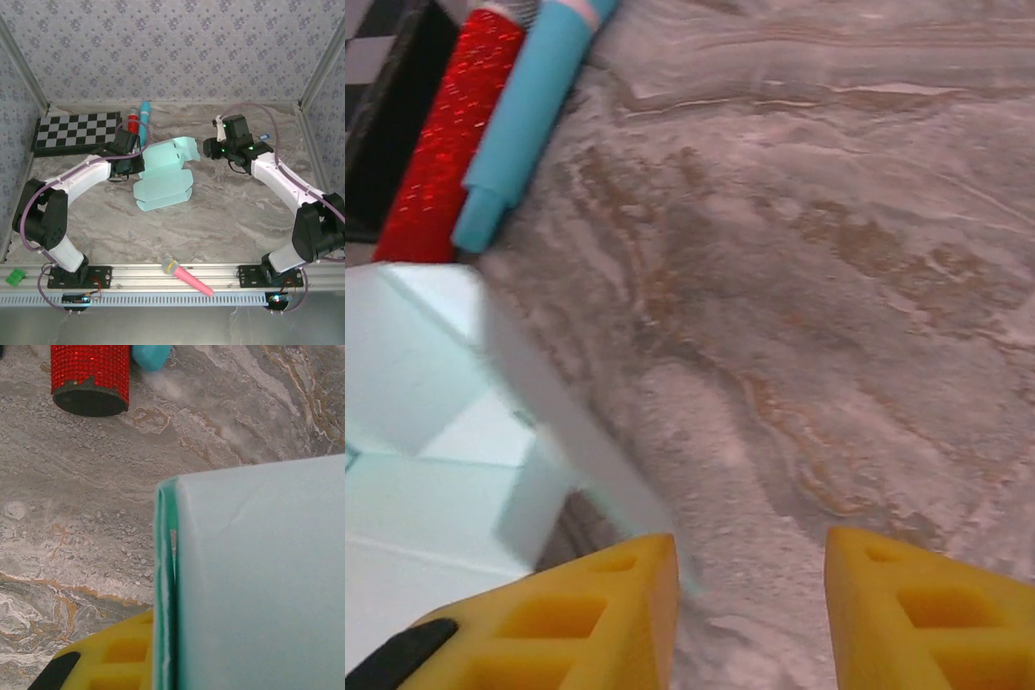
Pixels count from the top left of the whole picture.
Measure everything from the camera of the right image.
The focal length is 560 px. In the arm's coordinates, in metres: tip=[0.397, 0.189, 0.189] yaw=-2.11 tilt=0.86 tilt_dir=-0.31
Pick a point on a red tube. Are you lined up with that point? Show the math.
Red tube: pixel (449, 130)
Spot straight below the gripper: (849, 566)
Error right in the image ≈ -0.218 m
Error up in the image ≈ 0.254 m
Image right, in the arm's axes = (cos(yaw), sin(yaw)) = (cos(-2.11), sin(-2.11)) = (-0.513, -0.858)
Image up, in the arm's axes = (-sin(yaw), cos(yaw)) = (0.858, -0.513)
Move = error right × image right + error up × image up = -0.218 × (-0.513, -0.858) + 0.254 × (0.858, -0.513) = (0.330, 0.057) m
Target = tip + move = (0.397, 0.189) + (0.330, 0.057) = (0.727, 0.246) m
Length of the move = √(0.330² + 0.057²) = 0.335 m
Lined up (within 0.02 m)? 0.335 ≥ 0.02, so no
